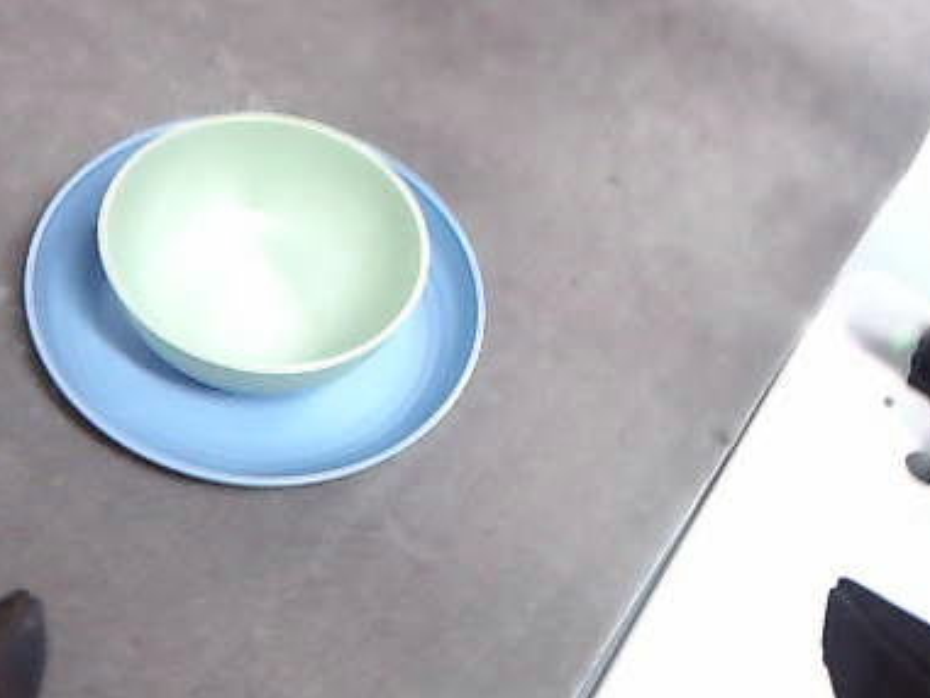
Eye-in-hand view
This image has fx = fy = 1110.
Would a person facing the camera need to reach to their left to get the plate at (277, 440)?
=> no
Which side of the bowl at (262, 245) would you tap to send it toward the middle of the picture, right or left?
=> left
